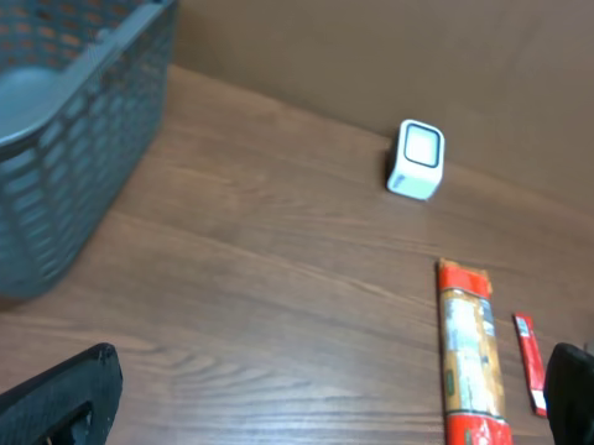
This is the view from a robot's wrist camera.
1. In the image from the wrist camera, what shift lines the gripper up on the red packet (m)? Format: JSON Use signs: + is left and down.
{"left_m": -0.047, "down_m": -0.006}
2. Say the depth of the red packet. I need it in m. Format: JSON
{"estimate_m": 0.088}
